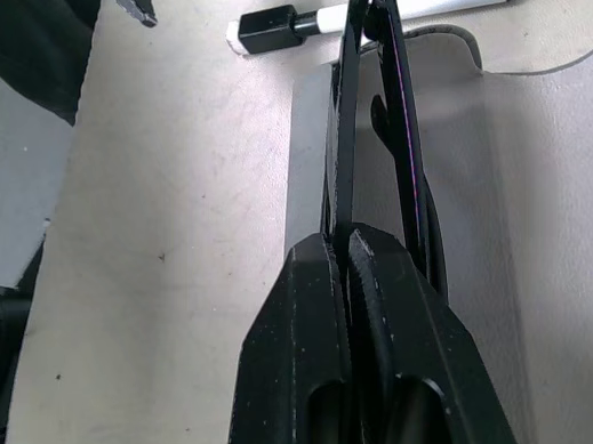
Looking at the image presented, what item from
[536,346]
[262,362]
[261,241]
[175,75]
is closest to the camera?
[262,362]

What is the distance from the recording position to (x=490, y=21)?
0.502 feet

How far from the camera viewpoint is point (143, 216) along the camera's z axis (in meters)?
0.190

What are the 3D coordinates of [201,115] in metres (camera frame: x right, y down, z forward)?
(-0.040, -0.046, 0.194)

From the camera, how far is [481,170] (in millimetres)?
135

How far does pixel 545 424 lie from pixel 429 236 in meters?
0.058

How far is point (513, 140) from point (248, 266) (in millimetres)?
95

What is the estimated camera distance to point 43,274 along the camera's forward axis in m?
0.203

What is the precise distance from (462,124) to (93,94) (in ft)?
0.604

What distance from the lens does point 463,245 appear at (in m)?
0.129

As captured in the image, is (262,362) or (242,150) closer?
(262,362)

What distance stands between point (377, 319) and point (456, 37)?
11.9 centimetres

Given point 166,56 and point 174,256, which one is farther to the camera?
point 166,56

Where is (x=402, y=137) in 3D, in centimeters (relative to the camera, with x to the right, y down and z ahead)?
(2.4, -1.9, 10.1)

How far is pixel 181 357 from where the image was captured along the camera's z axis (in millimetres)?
161

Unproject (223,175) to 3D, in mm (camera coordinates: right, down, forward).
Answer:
(-28, -18, 179)

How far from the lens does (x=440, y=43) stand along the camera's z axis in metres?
0.148

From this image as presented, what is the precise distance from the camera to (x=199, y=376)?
15.6cm

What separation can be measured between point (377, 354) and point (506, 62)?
0.402ft

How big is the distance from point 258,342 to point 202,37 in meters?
0.182

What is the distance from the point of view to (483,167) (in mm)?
135

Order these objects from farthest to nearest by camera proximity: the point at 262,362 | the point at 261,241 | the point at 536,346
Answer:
the point at 261,241 → the point at 536,346 → the point at 262,362

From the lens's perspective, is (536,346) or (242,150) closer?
(536,346)
